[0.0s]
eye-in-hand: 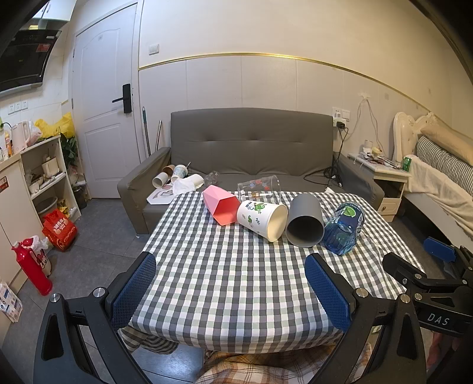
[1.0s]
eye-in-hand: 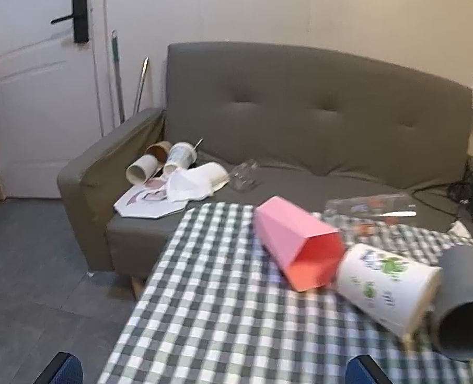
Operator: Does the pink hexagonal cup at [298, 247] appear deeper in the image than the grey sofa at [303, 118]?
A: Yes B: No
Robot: B
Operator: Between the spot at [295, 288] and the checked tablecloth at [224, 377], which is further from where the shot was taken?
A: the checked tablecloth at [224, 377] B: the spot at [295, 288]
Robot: B
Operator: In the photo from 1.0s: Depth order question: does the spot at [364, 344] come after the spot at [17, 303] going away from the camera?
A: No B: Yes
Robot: A
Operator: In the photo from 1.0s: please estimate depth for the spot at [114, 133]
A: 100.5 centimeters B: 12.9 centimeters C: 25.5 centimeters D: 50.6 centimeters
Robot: A
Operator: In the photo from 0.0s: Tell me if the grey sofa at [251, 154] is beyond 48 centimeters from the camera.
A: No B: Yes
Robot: B
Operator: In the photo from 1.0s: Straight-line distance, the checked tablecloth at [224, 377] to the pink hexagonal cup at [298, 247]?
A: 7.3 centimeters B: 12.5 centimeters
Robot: B
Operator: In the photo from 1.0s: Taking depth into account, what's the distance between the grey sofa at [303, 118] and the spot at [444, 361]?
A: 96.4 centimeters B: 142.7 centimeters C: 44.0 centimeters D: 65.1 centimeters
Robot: A
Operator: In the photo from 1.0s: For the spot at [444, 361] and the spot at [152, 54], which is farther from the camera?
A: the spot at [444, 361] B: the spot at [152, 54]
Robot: B
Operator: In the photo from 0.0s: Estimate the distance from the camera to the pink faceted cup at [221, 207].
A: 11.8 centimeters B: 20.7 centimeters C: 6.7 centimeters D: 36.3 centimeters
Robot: D
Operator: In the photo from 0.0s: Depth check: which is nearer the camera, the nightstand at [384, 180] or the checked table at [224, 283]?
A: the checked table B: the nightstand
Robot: A
